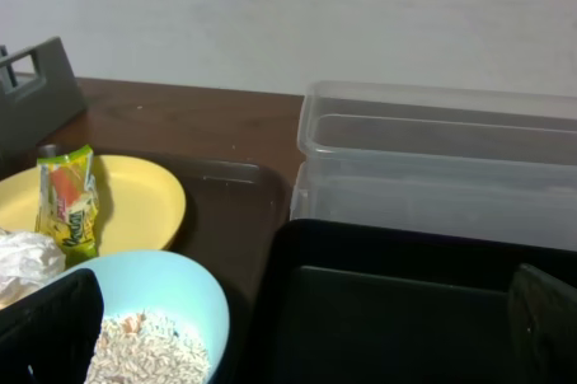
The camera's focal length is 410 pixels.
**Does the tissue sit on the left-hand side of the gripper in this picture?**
yes

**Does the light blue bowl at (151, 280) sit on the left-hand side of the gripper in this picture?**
yes

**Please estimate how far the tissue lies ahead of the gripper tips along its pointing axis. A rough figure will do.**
14 centimetres

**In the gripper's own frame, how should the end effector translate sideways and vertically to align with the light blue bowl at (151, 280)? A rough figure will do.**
left by 10 centimetres and down by 12 centimetres

